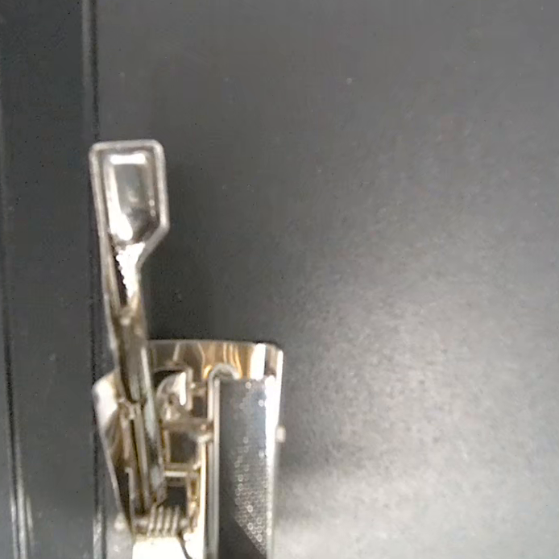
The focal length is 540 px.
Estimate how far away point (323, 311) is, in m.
0.12
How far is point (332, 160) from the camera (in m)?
0.11
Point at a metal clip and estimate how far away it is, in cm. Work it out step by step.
Position in the image: (194, 454)
Endpoints: (106, 456), (276, 453)
Size in pixels = sqrt((276 - 106)**2 + (456 - 453)**2) = 170 px
Physical size ~ 3.5 cm
Distance = focal length * physical size / size in pixels = 540 * 3.5 / 170 = 11.1 cm
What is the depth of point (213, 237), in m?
0.11
